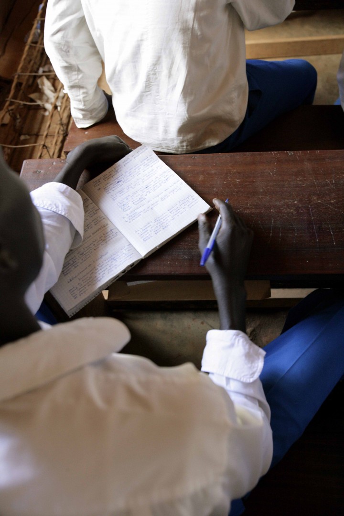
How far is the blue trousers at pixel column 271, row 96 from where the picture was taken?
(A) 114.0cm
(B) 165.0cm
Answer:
A
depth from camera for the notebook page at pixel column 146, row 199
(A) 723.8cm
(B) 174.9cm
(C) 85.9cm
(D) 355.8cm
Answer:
C
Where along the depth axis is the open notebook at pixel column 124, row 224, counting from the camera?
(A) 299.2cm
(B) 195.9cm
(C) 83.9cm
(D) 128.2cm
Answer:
C
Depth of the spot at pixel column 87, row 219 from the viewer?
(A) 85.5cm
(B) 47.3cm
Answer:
A
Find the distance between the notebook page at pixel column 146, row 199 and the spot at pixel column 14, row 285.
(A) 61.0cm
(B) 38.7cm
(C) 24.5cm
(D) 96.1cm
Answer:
B
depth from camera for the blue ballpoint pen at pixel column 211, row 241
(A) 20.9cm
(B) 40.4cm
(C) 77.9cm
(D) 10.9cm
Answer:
C
